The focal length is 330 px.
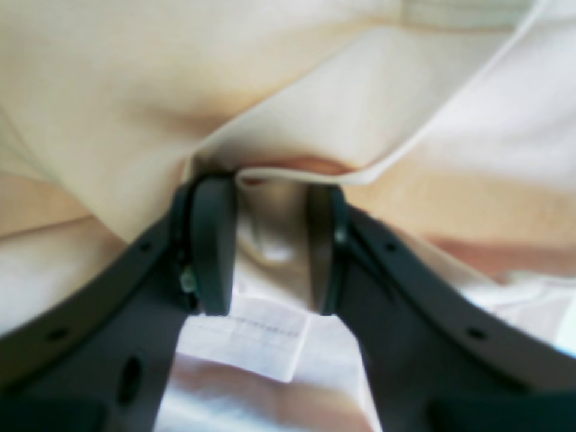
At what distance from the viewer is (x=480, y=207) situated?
14.0 cm

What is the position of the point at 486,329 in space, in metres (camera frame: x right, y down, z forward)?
(0.034, 0.020, 0.058)

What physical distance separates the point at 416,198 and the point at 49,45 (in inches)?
5.88

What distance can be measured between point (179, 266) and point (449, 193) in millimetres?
111

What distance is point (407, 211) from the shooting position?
0.14 metres

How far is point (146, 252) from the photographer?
7.8 centimetres

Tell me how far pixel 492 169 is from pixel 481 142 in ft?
0.04

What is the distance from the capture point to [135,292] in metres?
0.07

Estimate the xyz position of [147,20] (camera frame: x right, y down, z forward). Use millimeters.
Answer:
(-52, -72, 117)

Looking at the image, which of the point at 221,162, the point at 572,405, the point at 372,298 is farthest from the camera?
the point at 221,162

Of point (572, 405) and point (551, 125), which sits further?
point (551, 125)

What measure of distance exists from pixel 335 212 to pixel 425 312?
3.7 centimetres

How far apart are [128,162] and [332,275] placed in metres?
0.08

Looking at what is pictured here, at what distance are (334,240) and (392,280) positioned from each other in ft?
0.07

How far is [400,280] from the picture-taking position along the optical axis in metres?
0.07

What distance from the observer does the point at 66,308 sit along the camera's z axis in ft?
0.19

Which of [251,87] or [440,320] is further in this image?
[251,87]

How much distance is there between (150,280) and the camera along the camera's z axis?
0.07 meters

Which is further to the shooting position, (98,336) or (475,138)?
(475,138)

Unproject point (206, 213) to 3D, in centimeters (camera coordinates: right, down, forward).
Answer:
(-2.2, -0.1, 8.8)

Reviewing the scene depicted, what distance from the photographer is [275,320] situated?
15.0 centimetres

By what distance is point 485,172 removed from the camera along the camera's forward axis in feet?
0.46

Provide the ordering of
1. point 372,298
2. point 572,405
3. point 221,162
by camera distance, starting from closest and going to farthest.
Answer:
point 572,405 → point 372,298 → point 221,162
